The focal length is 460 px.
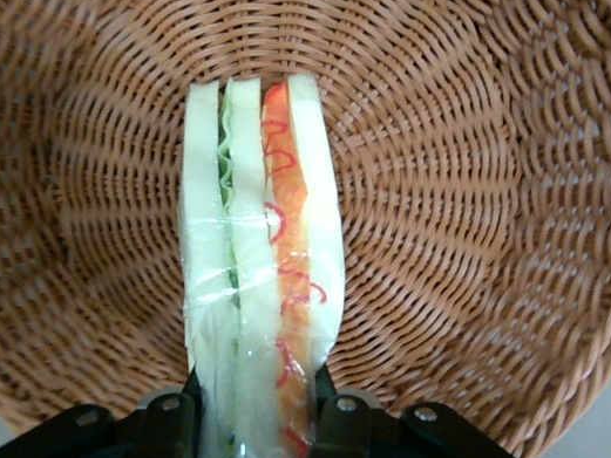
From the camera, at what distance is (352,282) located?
8.39 inches

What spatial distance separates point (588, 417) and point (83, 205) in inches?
10.91

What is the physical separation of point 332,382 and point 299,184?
2.57 inches

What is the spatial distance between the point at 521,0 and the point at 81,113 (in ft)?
0.625

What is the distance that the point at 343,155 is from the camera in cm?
20.3

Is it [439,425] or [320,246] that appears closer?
[439,425]

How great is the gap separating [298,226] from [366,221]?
2.55 inches

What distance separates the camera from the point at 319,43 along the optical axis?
0.196m

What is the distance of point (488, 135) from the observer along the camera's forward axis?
0.657 feet

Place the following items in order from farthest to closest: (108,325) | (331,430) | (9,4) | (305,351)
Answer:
(108,325)
(9,4)
(305,351)
(331,430)

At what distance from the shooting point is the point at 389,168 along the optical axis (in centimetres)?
20.3

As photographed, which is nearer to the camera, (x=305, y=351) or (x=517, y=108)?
(x=305, y=351)

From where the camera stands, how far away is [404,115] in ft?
0.655

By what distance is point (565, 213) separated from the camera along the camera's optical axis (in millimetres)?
188

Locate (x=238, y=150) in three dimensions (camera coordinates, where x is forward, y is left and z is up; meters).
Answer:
(0.160, 0.024, 0.028)

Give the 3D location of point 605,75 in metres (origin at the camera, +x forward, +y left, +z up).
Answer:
(0.165, -0.109, 0.056)

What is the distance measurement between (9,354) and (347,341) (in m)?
0.149

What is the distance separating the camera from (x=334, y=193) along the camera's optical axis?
15.8 cm

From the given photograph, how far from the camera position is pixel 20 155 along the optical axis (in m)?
0.199

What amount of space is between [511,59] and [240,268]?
0.475 ft

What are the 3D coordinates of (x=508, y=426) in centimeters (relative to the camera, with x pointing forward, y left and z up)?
(18.3, -8.2, -8.0)

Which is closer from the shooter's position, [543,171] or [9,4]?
[9,4]

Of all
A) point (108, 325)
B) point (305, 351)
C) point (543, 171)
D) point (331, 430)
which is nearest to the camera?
point (331, 430)
